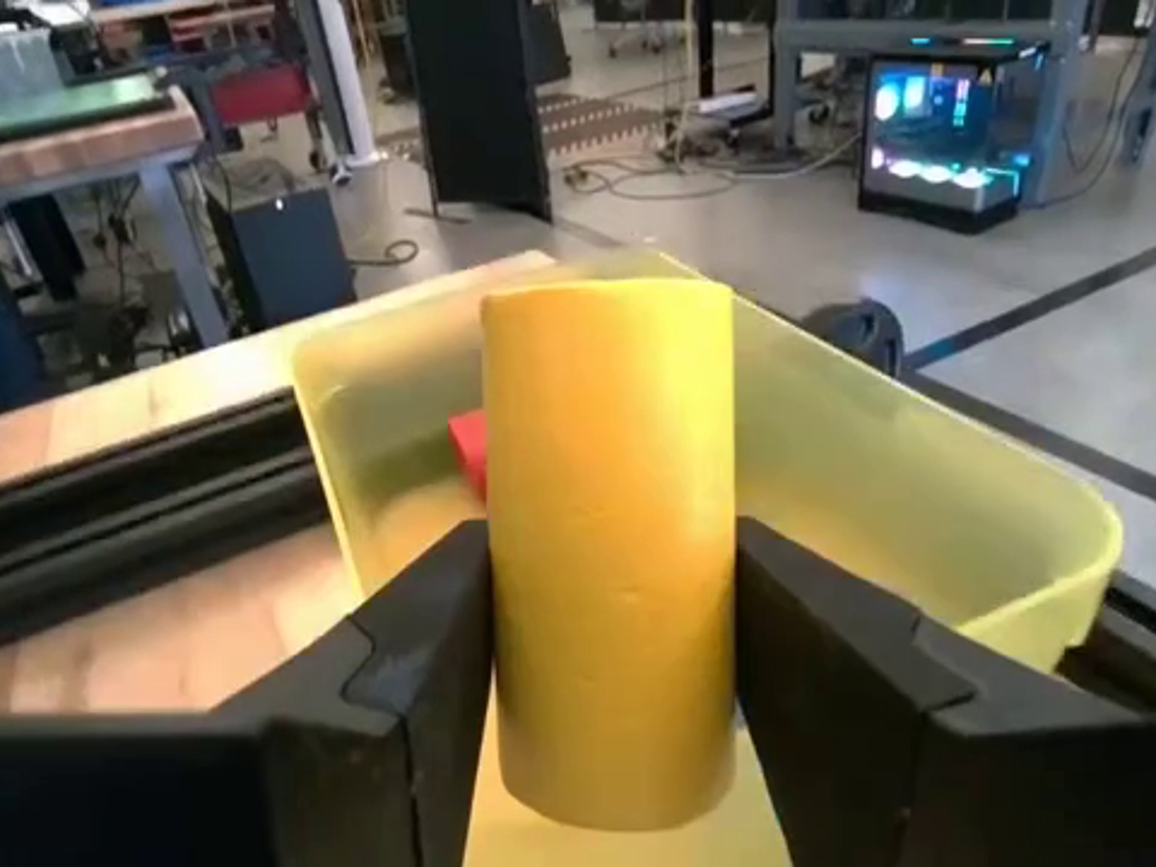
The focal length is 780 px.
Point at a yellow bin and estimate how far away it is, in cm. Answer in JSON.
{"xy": [911, 492], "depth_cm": 18.1}
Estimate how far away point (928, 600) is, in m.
0.19
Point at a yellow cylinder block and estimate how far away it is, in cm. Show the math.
Location: (610, 543)
Edge pixels: (491, 557), (732, 553)
Size in pixels = sqrt((732 - 491)^2 + (557 - 553)^2) = 241 px
Real size ≈ 2.9 cm
Distance from the camera = focal length * real size / size in pixels = 780 * 2.9 / 241 = 9.4 cm
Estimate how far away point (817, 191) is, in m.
3.02
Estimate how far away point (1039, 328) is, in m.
1.94
